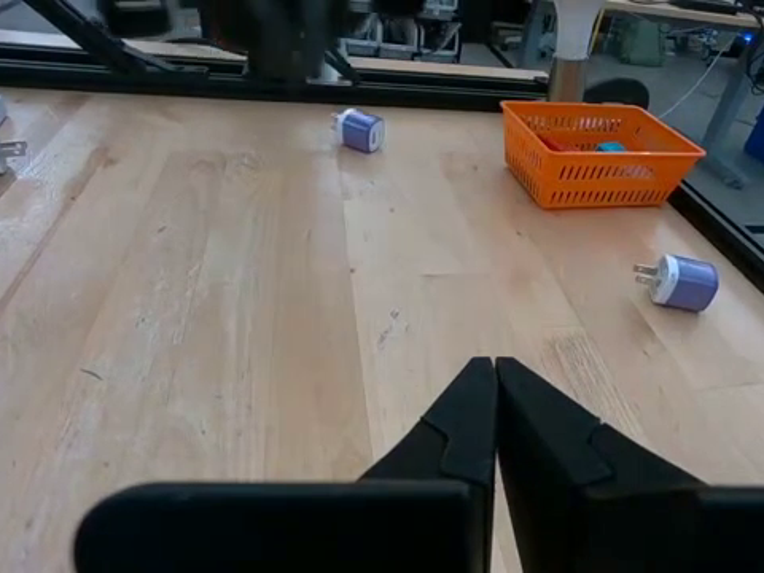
How long do you think the purple roll is? Use m. Leave out the unit. 0.054
What gripper opening do I need for the purple roll? Use m. Leave out the unit. 0.036
What's the depth to the purple roll? Use m. Leave out the unit. 0.337
